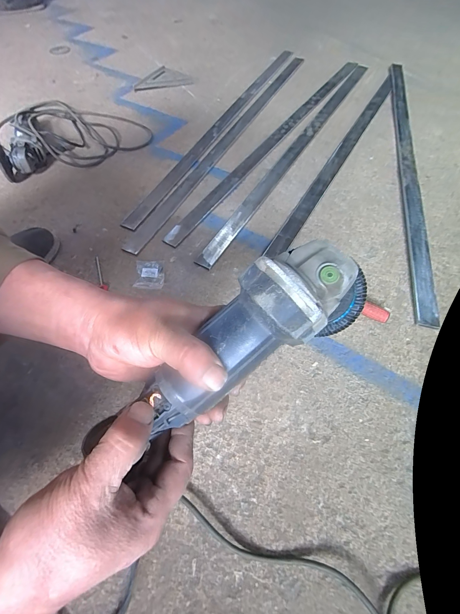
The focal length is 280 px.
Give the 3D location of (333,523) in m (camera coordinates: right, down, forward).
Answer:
(0.138, 0.287, 0.367)

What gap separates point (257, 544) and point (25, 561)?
309 millimetres

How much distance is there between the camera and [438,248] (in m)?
0.615

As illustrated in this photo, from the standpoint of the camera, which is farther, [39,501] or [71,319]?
[71,319]

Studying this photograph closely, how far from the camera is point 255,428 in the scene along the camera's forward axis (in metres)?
0.426

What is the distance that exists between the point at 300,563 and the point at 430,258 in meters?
0.591

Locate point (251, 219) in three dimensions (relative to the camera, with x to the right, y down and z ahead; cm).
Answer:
(5.1, -20.7, 65.5)

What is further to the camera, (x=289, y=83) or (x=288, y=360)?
(x=289, y=83)

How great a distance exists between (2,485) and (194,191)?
0.676 meters

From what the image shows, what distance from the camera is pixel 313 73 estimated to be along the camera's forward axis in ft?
3.316

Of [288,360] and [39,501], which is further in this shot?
[288,360]

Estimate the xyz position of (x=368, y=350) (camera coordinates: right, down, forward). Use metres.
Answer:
(0.246, 0.077, 0.492)

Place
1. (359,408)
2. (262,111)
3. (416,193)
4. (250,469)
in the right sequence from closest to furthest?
(250,469)
(359,408)
(416,193)
(262,111)

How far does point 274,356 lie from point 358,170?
597 mm

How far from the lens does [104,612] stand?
0.327 metres

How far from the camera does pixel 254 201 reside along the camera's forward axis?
67.6cm

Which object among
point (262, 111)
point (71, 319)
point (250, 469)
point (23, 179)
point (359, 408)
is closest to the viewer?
point (71, 319)

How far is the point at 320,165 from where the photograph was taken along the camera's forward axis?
766 millimetres

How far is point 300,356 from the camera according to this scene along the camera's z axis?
1.592 ft

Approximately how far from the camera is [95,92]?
3.329ft

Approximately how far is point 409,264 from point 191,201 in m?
0.517

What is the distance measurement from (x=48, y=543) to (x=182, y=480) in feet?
0.270

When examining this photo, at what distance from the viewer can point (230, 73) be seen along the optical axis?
1.093 meters
